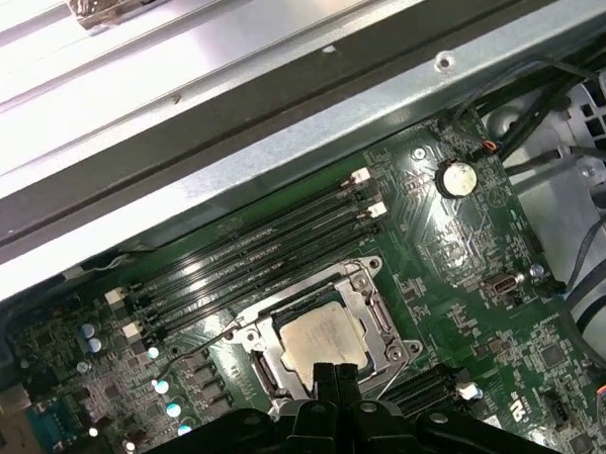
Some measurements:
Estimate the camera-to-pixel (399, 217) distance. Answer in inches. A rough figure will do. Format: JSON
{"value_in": 9}
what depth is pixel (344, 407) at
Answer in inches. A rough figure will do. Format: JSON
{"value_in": 5}
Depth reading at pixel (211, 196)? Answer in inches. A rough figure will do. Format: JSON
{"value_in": 3}
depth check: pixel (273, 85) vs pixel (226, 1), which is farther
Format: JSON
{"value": "pixel (226, 1)"}
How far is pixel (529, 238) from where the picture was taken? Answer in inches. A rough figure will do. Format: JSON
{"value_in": 9}
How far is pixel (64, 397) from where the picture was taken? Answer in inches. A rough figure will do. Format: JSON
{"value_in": 9}
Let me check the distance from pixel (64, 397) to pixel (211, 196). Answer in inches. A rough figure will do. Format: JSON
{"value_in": 8}
